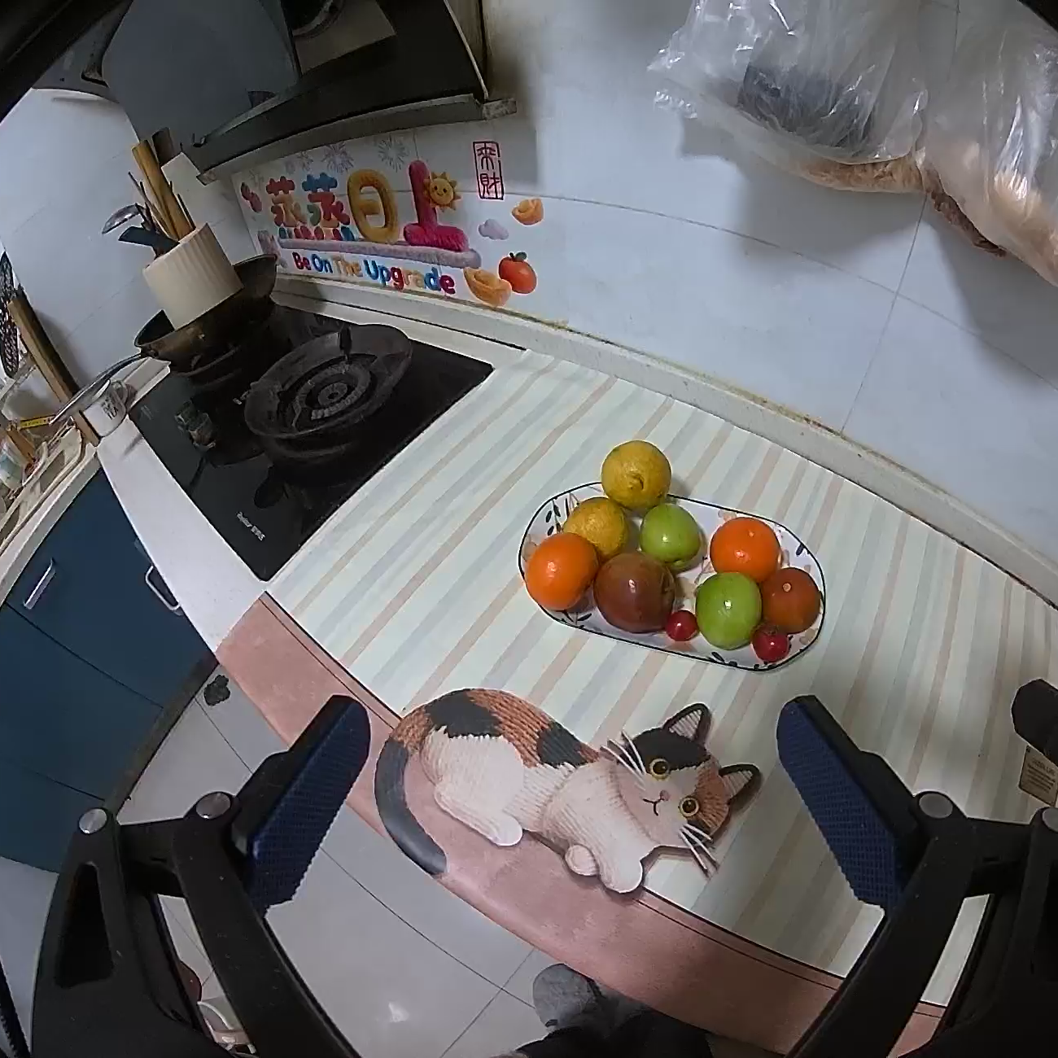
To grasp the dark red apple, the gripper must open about 0.066 meters.
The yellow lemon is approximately 0.064 meters in width.
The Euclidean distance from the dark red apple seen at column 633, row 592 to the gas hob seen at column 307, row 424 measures 0.481 meters.
